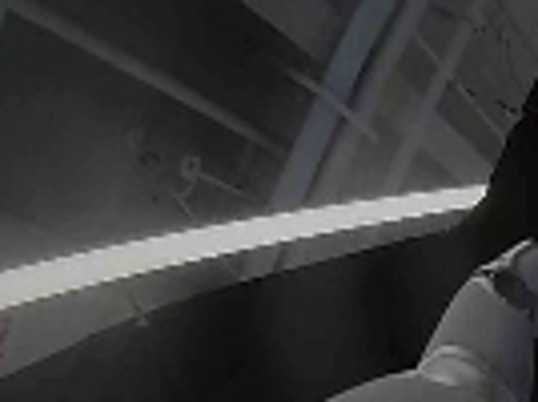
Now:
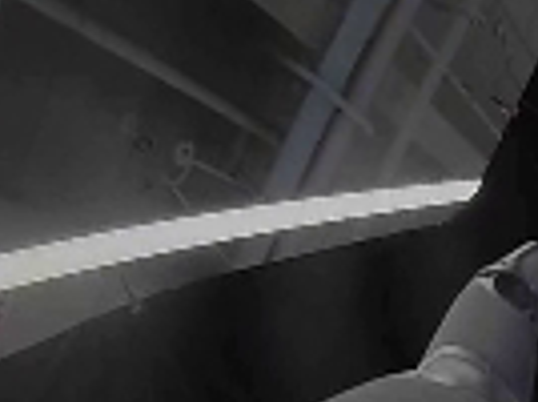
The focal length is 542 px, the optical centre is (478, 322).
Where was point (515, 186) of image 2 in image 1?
[522, 190]
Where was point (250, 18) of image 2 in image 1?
[254, 29]
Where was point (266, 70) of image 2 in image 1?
[271, 81]
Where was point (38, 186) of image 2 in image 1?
[44, 203]
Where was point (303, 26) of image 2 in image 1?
[306, 36]
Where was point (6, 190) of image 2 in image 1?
[12, 208]
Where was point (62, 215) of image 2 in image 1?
[69, 230]
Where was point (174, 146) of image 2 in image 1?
[180, 159]
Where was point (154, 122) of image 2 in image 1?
[160, 136]
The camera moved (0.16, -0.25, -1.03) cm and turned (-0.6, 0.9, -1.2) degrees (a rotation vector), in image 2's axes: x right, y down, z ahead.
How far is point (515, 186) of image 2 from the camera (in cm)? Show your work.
In image 1: (522, 190)
Lens distortion: too large to triangulate
Estimated depth ≈ 158.3 cm
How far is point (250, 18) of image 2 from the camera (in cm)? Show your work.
In image 1: (254, 29)
Lens distortion: too large to triangulate
Estimated depth ≈ 217.7 cm
